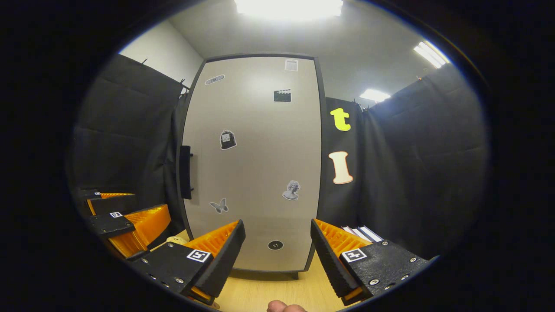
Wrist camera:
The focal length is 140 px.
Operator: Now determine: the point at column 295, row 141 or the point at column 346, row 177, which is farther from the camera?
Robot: point at column 346, row 177
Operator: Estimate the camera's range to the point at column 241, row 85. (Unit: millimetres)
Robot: 320
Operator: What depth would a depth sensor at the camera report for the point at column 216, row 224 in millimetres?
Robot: 317
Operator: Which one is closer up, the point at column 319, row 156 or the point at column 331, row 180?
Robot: point at column 319, row 156
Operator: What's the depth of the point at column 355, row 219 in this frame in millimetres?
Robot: 855
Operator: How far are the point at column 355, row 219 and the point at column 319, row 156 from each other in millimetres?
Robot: 904
